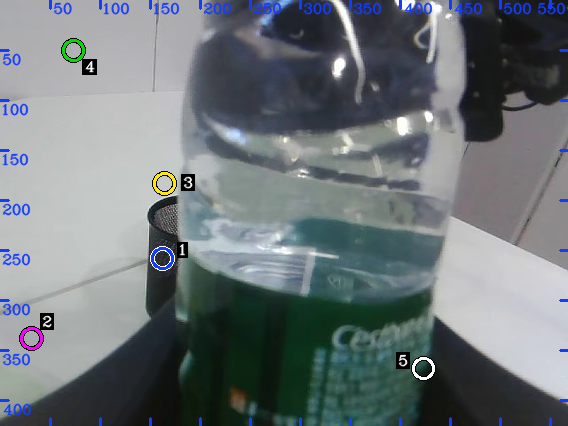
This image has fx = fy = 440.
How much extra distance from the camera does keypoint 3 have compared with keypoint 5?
0.587 m.
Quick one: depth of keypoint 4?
0.889 m.
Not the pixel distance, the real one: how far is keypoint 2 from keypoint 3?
0.330 m.
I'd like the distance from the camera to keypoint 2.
0.370 m.
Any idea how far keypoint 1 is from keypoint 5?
0.325 m.
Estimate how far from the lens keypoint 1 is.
0.376 m.
